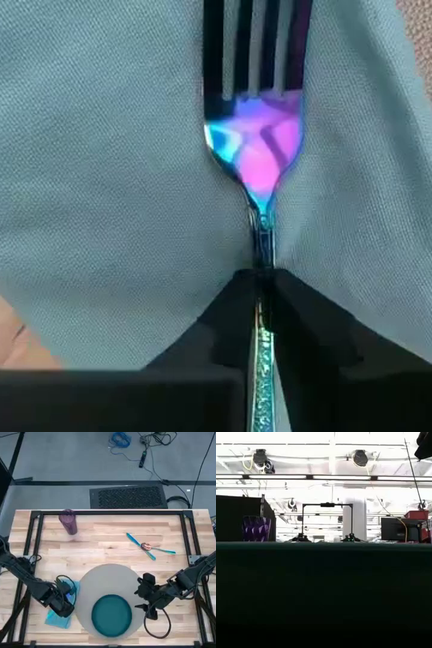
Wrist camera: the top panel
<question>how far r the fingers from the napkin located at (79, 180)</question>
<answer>about 5.7 cm</answer>
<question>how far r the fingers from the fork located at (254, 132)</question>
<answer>about 4.3 cm</answer>
